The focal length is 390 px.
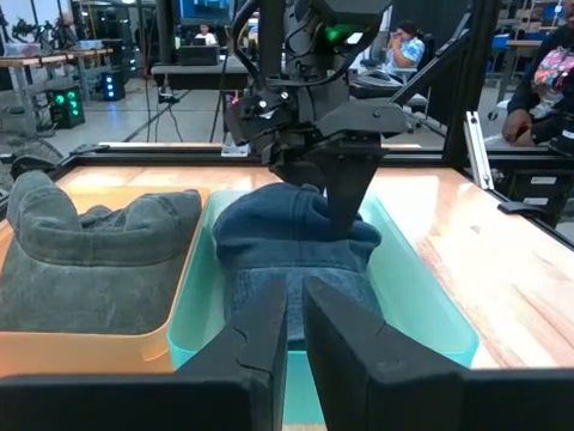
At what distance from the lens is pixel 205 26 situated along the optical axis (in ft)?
3.901

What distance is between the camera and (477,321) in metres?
0.362

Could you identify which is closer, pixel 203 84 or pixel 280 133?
pixel 280 133

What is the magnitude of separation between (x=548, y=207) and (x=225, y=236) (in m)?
0.778

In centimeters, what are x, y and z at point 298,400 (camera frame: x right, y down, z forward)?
(0.7, 12.2, 25.4)

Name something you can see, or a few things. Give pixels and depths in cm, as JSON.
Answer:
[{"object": "crown", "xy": [288, 228], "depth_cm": 35.5}]

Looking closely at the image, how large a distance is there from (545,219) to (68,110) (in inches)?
166.05

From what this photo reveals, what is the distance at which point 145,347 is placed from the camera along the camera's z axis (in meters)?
0.231

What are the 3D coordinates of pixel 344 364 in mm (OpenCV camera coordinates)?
(10, 27, 71)

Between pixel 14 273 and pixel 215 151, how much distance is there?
54.9 centimetres

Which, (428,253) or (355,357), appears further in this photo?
(428,253)

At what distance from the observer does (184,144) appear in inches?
34.08

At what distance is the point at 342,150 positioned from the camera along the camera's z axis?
30.3 cm

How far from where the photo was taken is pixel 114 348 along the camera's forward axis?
0.746ft

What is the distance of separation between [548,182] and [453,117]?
0.257 metres

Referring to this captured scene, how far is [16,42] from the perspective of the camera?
351.3cm

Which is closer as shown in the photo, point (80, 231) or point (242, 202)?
point (80, 231)

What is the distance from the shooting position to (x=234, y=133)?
1.088 feet
